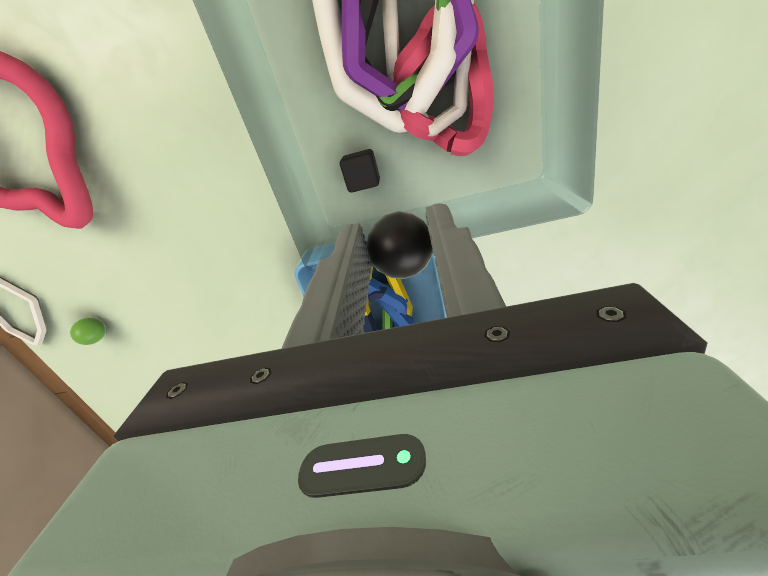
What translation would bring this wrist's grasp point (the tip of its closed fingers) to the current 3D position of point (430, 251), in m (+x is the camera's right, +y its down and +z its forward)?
(0.017, 0.009, -0.006)

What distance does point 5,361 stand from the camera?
4.840 ft

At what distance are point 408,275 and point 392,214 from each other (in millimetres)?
32

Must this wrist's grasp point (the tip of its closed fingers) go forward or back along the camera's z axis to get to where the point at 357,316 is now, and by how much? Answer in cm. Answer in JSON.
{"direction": "back", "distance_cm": 4.9}

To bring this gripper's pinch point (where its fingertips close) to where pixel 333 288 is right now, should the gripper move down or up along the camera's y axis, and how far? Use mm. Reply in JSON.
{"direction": "down", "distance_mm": 28}

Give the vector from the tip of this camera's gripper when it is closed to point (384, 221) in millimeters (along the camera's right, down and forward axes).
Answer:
(-7, -6, -9)

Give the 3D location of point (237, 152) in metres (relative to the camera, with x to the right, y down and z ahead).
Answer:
(-0.147, -0.136, 0.348)

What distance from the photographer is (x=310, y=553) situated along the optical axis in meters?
0.04

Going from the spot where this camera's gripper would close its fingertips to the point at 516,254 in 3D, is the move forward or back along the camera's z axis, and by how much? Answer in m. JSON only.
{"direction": "forward", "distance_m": 0.214}

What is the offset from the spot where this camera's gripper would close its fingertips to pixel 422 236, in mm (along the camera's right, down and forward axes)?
(12, 2, -12)

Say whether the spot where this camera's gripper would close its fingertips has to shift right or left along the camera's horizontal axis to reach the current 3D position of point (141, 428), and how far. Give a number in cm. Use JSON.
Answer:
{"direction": "left", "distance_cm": 5.7}

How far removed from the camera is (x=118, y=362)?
0.51 metres

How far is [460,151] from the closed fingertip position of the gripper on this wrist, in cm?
16.4

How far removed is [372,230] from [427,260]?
3.2 cm

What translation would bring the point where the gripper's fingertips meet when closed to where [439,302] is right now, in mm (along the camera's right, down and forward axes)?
(61, 45, 245)

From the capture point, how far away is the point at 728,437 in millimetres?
42

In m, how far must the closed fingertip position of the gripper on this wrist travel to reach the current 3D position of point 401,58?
0.18

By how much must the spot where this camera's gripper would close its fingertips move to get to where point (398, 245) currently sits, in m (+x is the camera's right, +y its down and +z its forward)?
(0.000, 0.007, -0.016)

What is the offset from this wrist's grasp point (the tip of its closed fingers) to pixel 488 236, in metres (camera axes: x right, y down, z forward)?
(0.109, -0.030, 0.204)

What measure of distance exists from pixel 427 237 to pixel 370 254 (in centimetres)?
3.0
